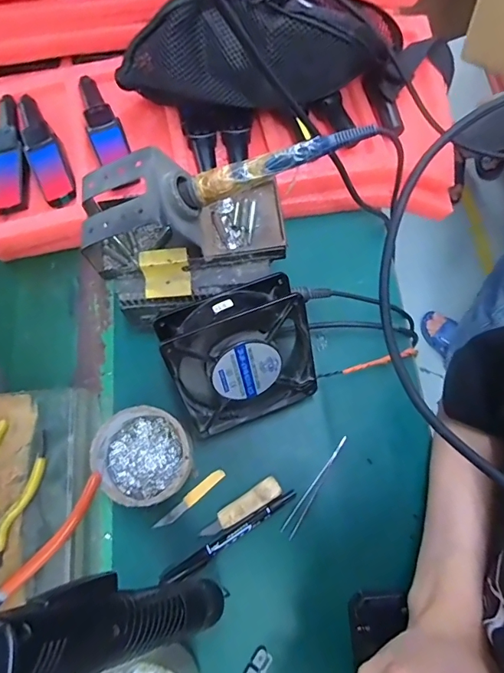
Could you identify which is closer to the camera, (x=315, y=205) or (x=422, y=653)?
(x=422, y=653)

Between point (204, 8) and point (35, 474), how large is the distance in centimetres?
42.5

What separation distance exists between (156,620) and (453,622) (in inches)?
8.13

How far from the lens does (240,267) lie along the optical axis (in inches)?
14.81

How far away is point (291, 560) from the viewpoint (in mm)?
386

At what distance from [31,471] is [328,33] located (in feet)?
1.461

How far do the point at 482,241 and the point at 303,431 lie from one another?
3.777 feet

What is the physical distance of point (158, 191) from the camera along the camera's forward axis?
0.316 metres

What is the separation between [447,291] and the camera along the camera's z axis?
1.317m

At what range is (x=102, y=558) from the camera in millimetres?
384

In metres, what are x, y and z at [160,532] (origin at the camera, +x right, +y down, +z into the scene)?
(-0.084, 0.180, 0.394)

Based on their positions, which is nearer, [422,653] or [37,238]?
[422,653]

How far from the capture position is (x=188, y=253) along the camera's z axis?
1.175 feet

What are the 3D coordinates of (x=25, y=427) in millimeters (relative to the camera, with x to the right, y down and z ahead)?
(-192, 77, 365)

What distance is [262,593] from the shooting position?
0.380 meters

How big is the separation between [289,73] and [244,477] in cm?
38.5

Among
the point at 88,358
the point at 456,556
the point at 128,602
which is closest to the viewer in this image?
the point at 128,602

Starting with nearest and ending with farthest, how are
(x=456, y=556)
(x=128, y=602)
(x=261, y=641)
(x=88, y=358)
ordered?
(x=128, y=602), (x=456, y=556), (x=261, y=641), (x=88, y=358)

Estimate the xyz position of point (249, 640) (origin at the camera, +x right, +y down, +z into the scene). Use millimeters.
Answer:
(-2, 261, 369)

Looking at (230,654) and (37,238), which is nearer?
(230,654)

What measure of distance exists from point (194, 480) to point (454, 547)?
0.225 meters

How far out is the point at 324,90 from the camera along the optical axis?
1.431 ft

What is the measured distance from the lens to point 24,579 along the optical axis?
0.322m
